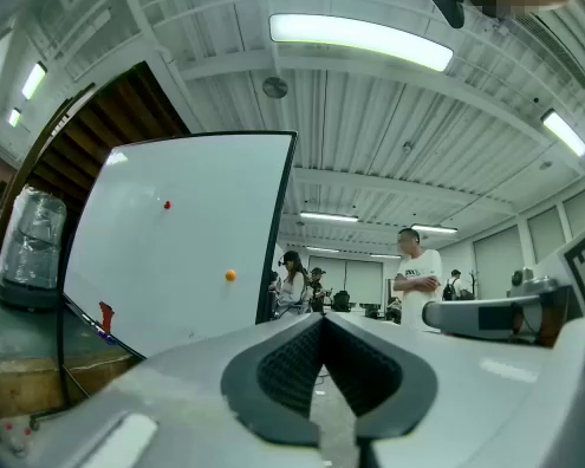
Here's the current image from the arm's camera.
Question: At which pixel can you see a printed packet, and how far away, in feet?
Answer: The camera can't see the printed packet from here.

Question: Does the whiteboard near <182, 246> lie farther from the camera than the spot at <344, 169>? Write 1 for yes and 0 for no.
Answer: 0

